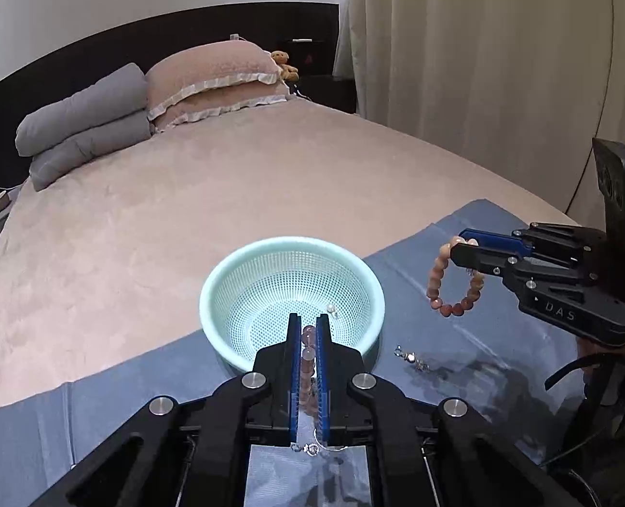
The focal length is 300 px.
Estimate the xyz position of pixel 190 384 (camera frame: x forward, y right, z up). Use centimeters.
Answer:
(31.7, -14.8, -16.2)

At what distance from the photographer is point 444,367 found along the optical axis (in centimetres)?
33.5

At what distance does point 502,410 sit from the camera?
27.7 centimetres

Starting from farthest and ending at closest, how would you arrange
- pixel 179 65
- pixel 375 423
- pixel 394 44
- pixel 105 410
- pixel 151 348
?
pixel 394 44 > pixel 179 65 > pixel 151 348 > pixel 105 410 > pixel 375 423

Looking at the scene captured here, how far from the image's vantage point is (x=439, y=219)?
55.5cm

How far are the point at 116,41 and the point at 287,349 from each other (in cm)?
166.9

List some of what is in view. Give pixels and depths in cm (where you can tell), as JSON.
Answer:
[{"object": "blue cloth", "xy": [135, 403]}, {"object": "mint basket", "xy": [210, 294], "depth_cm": 32.8}, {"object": "peach bracelet", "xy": [450, 279]}]

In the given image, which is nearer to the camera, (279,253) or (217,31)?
(279,253)

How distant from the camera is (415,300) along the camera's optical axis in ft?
1.37

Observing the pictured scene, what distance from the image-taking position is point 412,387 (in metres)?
0.32

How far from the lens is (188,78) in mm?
1044

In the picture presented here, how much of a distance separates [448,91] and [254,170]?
1.06m

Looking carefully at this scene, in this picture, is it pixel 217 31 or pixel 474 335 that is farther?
pixel 217 31

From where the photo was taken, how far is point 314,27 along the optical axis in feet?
4.90

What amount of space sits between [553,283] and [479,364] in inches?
9.57

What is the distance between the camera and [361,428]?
68 millimetres

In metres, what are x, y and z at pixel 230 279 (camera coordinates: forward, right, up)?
(0.364, -0.103, -0.033)

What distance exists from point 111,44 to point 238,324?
1.54 m
